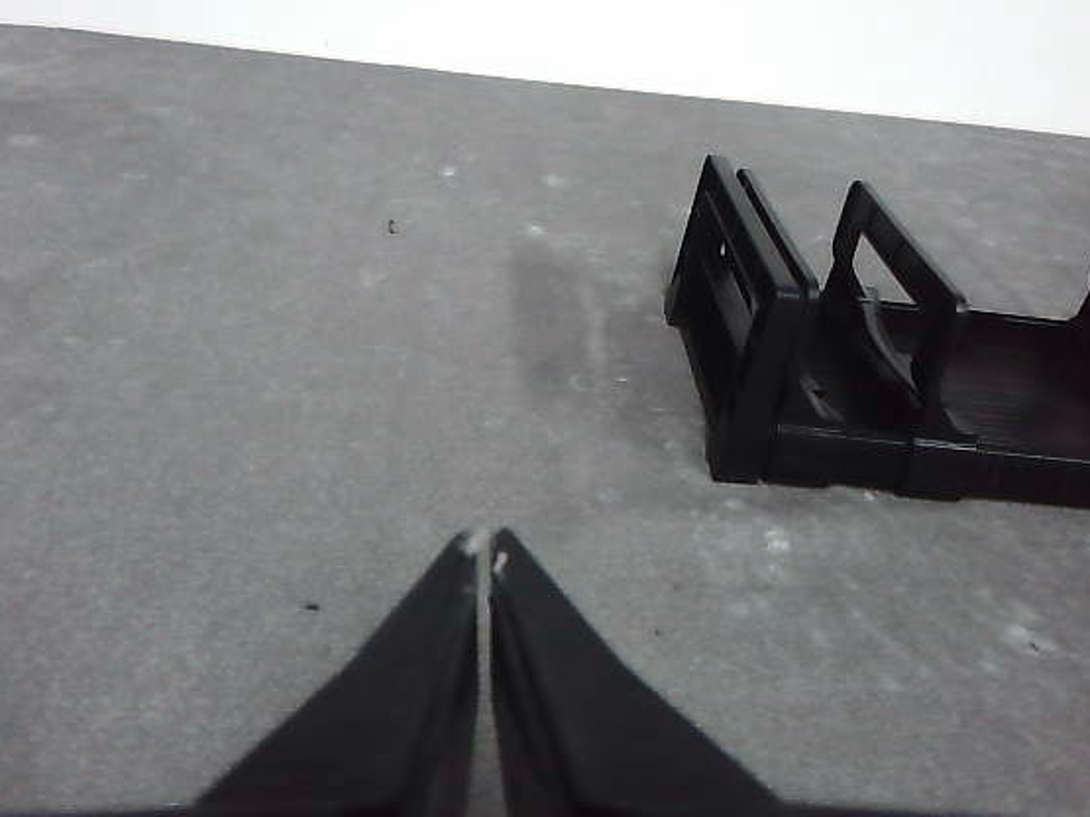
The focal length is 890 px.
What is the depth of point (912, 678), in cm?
25.7
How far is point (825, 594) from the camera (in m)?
0.28
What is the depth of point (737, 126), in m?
0.66
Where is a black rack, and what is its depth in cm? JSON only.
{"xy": [937, 399], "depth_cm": 31.7}
